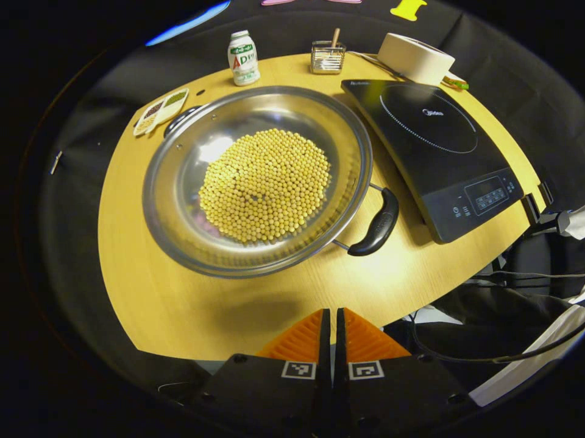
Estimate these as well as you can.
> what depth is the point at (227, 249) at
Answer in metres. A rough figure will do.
0.22 m
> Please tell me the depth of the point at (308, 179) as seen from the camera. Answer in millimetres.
249 mm
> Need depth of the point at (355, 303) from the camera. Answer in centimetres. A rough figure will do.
21 cm
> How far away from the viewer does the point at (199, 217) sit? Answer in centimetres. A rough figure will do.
24 cm
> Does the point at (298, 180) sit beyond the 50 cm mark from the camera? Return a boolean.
false
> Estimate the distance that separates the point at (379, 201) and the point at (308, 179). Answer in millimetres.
102 mm
